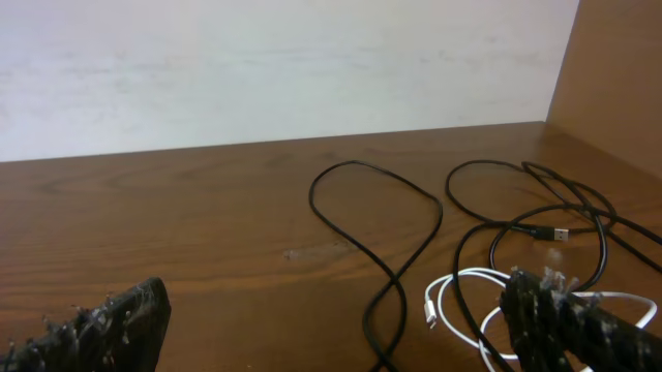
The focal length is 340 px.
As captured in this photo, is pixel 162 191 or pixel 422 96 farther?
pixel 422 96

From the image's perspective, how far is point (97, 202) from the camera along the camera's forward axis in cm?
45.4

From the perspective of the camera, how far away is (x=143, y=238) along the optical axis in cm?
38.7

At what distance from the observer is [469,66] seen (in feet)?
2.005

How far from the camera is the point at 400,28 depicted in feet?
1.835

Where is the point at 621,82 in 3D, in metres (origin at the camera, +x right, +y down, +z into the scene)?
(0.468, -0.164, 0.530)

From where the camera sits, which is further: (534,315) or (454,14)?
(454,14)

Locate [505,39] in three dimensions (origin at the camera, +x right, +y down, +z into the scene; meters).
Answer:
(0.318, -0.260, 0.596)

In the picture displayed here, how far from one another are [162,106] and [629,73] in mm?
747

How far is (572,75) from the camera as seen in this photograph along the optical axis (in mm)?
617

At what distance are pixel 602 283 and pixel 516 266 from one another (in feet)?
0.245

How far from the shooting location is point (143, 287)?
0.290ft

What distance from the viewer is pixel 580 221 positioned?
398 mm

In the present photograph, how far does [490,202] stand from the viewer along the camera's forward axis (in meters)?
0.439

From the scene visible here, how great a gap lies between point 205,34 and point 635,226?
629mm

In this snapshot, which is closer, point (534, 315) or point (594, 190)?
point (534, 315)

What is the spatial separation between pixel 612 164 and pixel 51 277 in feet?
2.497
